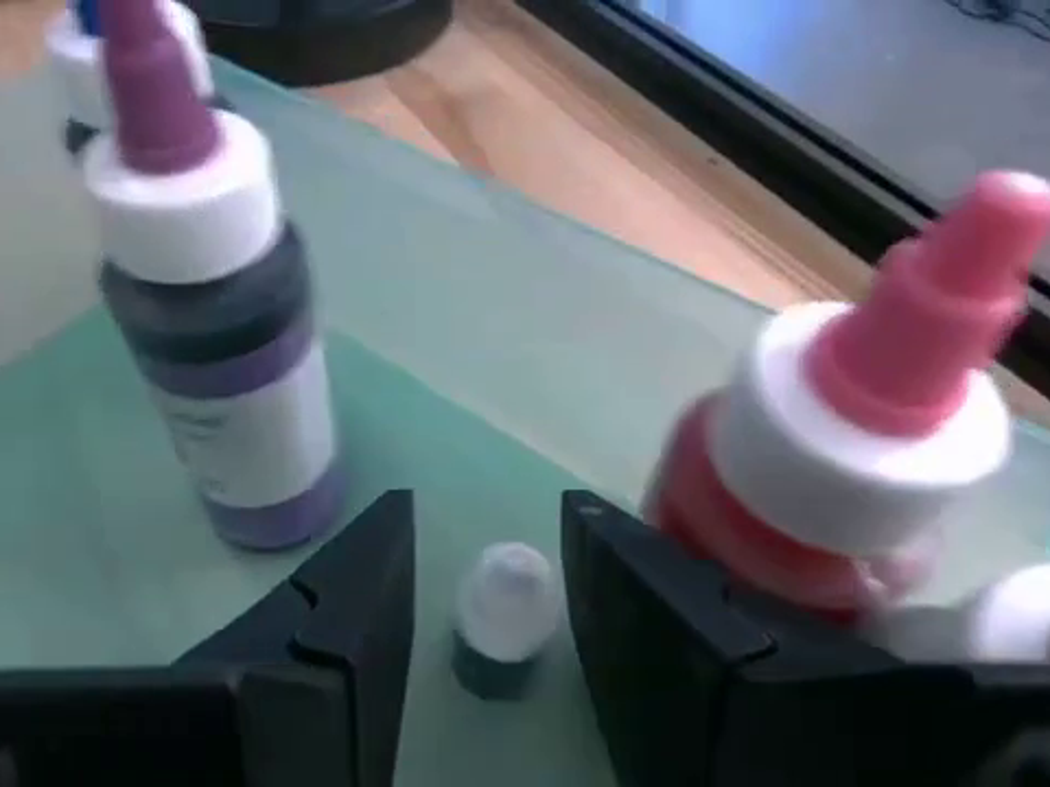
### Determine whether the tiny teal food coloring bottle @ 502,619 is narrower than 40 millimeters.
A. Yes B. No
A

